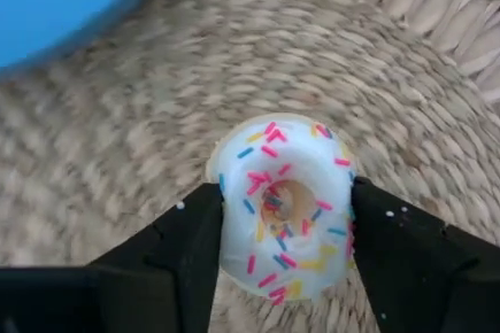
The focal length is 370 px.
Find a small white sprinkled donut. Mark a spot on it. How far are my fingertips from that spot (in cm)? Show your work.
Where the fingertips would meet: pixel (285, 192), depth ≈ 10.9 cm
Small white sprinkled donut: pixel (282, 164), depth ≈ 9.5 cm
Forward = object depth − fingertip depth = 9.5 − 10.9 = -1.4 cm
Right of the fingertips ≈ -0.2 cm
Down from the fingertips ≈ -0.9 cm
Straight-line distance = √(forward² + right² + down²) = √((-1.4)² + (-0.2)² + (-0.9)²) = 1.7 cm
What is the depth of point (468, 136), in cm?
14.5
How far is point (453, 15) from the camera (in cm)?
15.6
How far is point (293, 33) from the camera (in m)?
0.160
